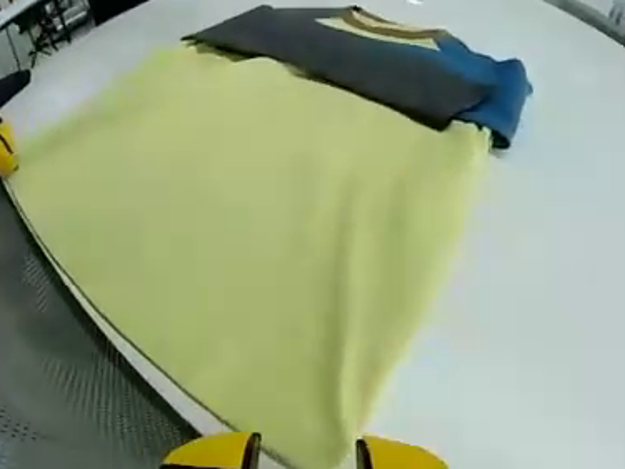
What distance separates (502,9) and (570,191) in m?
0.541

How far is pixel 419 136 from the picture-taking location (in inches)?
9.23

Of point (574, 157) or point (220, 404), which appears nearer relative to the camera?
point (220, 404)

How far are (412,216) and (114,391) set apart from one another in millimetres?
181

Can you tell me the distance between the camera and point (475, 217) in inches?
7.60

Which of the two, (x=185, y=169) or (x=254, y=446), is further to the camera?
(x=185, y=169)

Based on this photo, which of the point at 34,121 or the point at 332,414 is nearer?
the point at 332,414

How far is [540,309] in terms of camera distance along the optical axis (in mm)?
157

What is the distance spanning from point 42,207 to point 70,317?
10.8 cm

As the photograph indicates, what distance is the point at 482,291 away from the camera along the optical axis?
0.165m

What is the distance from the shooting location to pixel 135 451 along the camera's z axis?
0.403 feet

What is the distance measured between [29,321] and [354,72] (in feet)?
1.003

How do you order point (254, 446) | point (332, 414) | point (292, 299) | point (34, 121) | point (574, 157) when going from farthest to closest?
point (34, 121), point (574, 157), point (292, 299), point (332, 414), point (254, 446)

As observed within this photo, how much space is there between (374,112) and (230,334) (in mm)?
188

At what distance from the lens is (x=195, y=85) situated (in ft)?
0.925

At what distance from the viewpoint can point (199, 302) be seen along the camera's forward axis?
16.4 centimetres

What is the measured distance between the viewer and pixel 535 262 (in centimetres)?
17.4

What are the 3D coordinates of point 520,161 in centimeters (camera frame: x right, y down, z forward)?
(15.4, -5.9, 22.7)

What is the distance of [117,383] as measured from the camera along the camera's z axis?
5.64 inches

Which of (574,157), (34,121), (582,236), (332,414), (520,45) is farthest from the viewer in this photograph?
(520,45)

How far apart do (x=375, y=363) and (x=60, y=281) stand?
0.191 meters

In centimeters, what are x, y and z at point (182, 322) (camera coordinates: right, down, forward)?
(-6.2, 4.2, 15.7)

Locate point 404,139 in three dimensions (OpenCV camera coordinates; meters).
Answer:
(0.063, -0.066, 0.232)
